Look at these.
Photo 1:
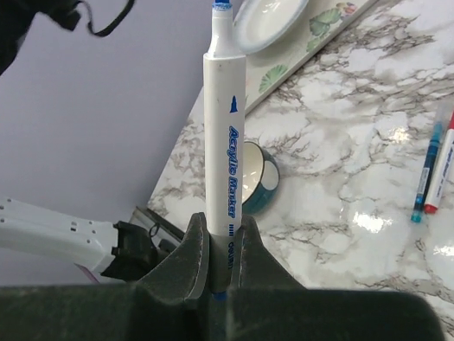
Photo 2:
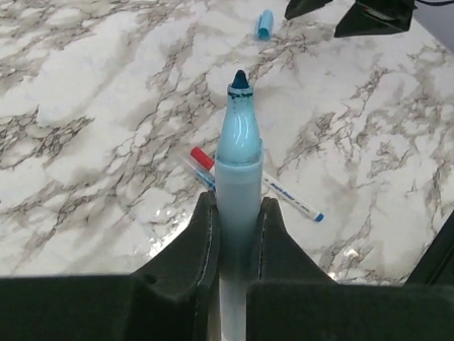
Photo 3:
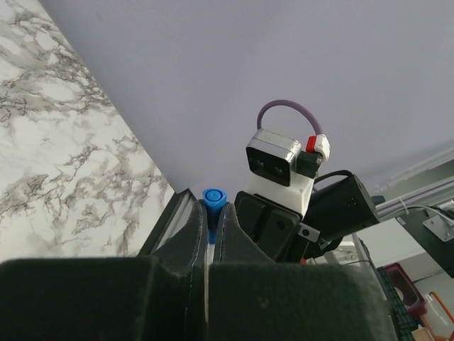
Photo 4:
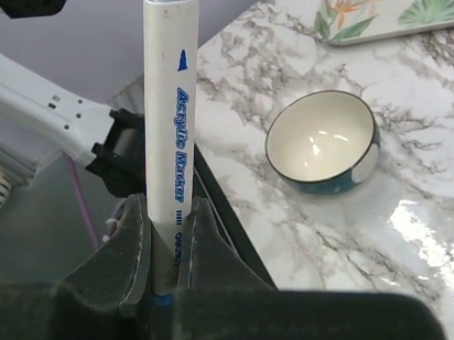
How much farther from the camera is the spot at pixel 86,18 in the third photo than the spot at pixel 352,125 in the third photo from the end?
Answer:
12.4 centimetres
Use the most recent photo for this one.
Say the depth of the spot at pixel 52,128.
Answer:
about 44.5 centimetres
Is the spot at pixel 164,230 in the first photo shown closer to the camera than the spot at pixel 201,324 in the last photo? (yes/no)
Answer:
no
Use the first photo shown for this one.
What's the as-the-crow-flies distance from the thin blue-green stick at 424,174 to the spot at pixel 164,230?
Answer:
about 51.0 centimetres
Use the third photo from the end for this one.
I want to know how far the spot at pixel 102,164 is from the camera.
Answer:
about 43.0 centimetres
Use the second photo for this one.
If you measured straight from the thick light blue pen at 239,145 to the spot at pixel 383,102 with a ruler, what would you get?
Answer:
about 51.6 centimetres
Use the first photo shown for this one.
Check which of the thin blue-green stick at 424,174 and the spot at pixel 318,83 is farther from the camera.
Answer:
the spot at pixel 318,83
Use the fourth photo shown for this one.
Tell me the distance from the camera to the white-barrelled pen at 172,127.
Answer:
about 10.2 centimetres
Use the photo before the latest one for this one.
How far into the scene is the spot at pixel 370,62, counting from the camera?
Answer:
about 64.3 centimetres
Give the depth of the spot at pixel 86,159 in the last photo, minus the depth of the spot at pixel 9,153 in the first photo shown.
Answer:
-21.8 centimetres
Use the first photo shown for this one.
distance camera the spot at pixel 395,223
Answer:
about 36.3 centimetres
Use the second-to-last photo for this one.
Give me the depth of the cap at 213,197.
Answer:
about 13.8 centimetres
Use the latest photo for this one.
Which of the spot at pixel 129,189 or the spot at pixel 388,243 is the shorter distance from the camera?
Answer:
the spot at pixel 388,243
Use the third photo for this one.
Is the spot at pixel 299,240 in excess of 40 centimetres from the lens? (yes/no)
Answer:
no
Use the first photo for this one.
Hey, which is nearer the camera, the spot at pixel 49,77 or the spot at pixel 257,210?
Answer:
the spot at pixel 257,210
